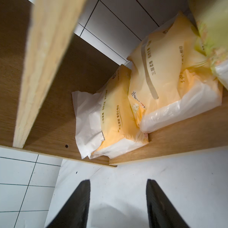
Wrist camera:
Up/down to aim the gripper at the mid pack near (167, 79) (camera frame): up
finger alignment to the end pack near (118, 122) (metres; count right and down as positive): -0.002, -0.004
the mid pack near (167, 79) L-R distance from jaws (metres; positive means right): 0.046
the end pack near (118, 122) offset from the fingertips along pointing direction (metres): 0.083
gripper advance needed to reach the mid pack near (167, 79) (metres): 0.064
